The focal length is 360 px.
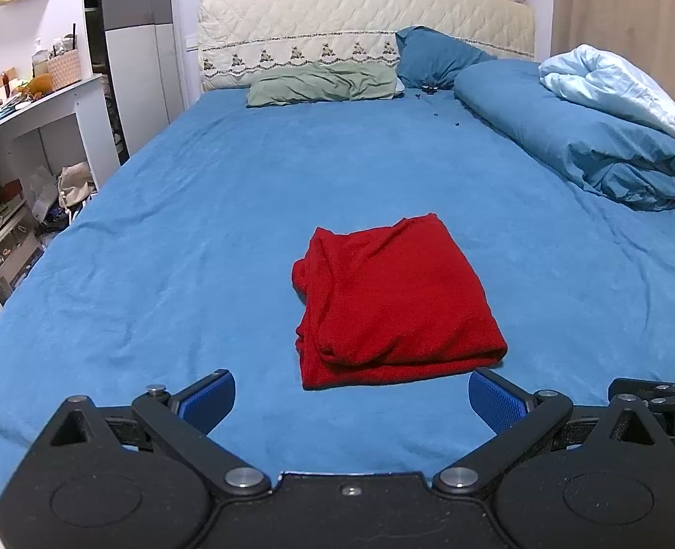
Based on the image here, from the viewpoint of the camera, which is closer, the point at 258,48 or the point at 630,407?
the point at 630,407

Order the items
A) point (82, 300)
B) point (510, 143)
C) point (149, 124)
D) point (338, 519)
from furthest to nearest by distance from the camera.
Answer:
point (149, 124), point (510, 143), point (82, 300), point (338, 519)

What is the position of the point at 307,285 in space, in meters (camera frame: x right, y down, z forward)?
(-0.036, 0.013, 0.442)

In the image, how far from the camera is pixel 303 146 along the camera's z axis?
2.940 ft

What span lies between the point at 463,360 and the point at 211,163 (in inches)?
29.52

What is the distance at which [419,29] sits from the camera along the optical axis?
1463mm

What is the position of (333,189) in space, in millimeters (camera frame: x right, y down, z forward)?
(-8, -166, 689)

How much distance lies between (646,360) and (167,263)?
2.294ft

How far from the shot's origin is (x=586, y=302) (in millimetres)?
417

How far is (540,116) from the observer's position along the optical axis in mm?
784

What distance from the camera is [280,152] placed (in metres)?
0.873

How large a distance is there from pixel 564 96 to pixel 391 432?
99.3cm

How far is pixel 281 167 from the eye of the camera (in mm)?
790

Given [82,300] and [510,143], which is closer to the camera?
[82,300]

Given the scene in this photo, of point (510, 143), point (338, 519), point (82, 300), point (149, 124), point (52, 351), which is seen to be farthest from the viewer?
point (149, 124)

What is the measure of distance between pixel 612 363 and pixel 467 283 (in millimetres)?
218

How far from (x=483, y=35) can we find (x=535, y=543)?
210.3 cm

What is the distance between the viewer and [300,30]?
4.847 ft

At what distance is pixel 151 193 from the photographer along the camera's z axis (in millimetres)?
714

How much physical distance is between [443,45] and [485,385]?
1823 mm

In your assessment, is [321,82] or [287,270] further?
[321,82]

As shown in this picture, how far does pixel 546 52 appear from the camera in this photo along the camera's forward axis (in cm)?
143.7

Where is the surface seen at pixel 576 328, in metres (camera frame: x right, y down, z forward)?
(0.304, 0.066, 0.381)
